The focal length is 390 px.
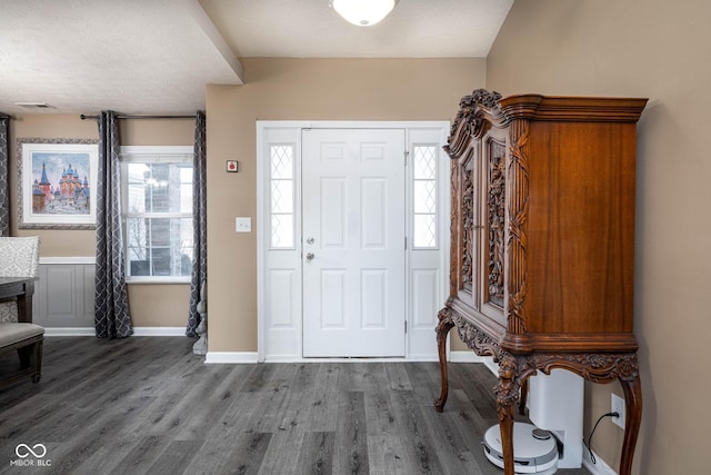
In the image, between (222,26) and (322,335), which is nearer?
(222,26)

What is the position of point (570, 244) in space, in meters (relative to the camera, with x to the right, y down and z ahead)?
(0.84, 0.03, 1.50)

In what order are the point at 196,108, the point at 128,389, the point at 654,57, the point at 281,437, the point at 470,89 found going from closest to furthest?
the point at 654,57 < the point at 281,437 < the point at 128,389 < the point at 470,89 < the point at 196,108

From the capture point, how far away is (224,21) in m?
2.83

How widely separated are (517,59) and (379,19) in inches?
44.6

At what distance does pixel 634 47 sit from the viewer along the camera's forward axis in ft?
5.23

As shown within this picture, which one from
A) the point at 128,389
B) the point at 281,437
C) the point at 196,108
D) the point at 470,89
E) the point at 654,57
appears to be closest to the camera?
the point at 654,57

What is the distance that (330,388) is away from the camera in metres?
2.83

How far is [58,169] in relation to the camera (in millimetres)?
4266

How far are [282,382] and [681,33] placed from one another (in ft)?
9.76

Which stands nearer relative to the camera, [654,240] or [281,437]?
[654,240]

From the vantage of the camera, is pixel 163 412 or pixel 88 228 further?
pixel 88 228

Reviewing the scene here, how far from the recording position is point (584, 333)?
1507 millimetres

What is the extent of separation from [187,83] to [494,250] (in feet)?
9.77

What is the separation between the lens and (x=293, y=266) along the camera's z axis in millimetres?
3402

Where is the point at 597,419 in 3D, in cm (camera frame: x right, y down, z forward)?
(117, 88, 187)

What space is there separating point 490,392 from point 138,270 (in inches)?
150

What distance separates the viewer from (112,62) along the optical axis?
2928 mm

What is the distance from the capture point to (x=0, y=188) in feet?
13.6

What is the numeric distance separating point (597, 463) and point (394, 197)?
2239mm

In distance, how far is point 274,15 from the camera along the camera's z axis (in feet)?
9.13

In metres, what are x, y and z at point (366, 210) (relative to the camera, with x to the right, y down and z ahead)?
(0.09, -0.23, 3.38)

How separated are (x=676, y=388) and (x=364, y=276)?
228 cm
